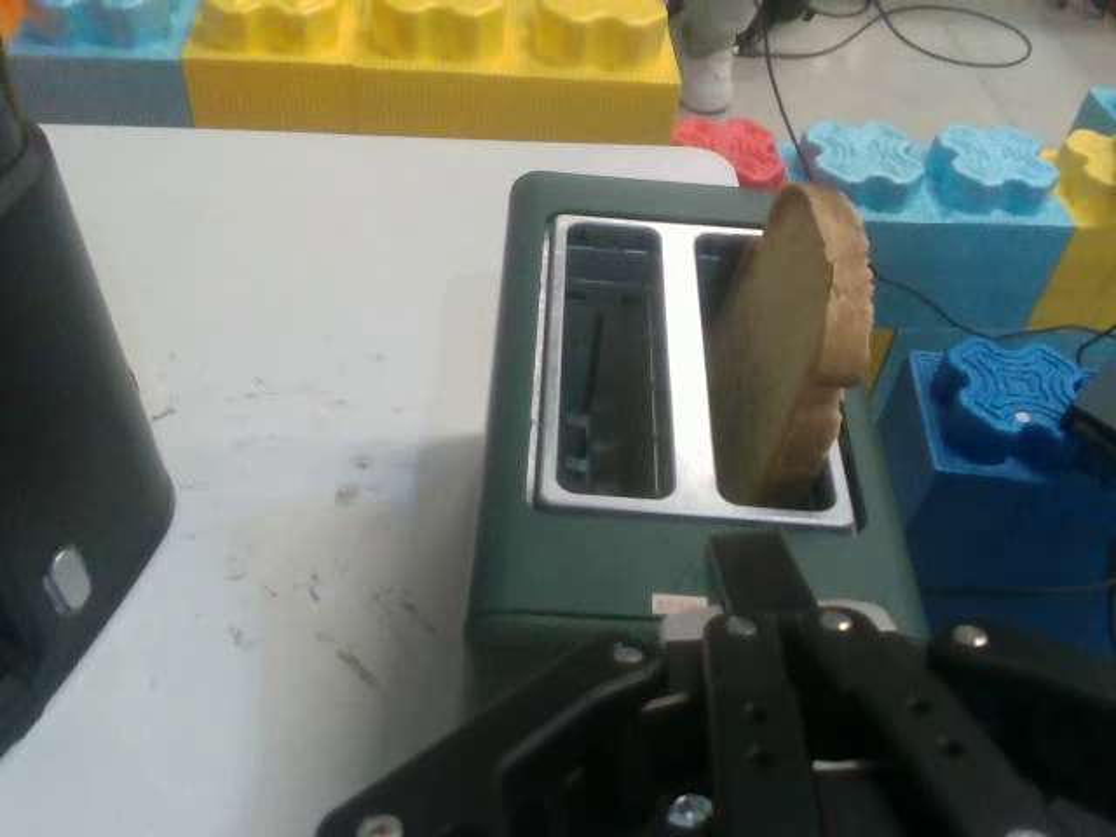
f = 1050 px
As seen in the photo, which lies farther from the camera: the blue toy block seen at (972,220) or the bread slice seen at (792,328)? blue toy block
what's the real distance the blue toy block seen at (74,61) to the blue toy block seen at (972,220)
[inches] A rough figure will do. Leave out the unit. 37
